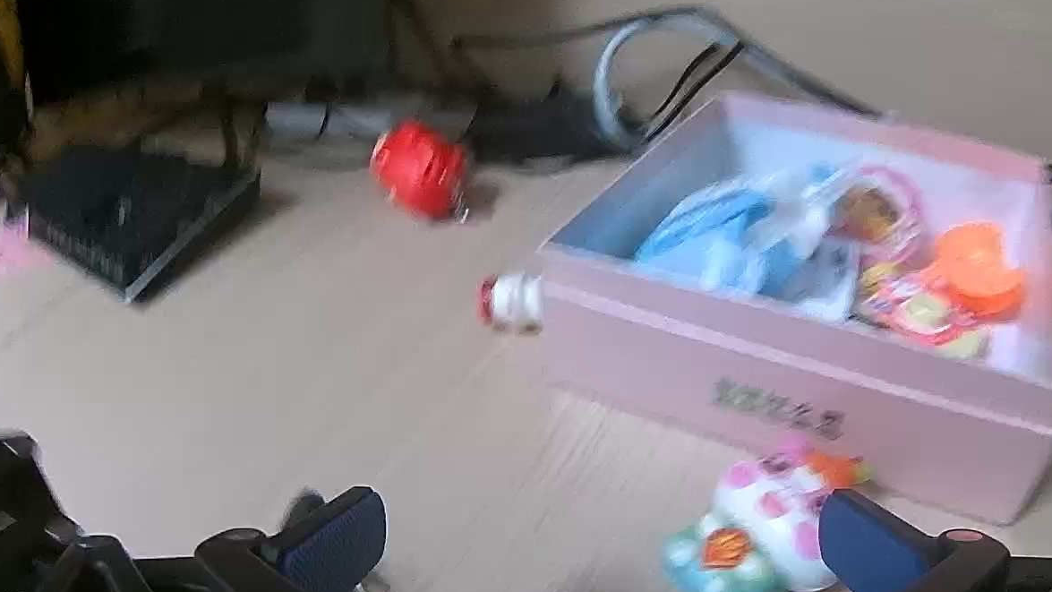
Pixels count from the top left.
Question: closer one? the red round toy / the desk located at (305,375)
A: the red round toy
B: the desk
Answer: B: the desk

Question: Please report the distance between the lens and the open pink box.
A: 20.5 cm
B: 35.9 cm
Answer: A: 20.5 cm

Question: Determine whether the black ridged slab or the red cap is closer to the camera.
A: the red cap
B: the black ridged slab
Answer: A: the red cap

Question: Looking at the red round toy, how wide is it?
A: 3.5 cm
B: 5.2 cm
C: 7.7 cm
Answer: B: 5.2 cm

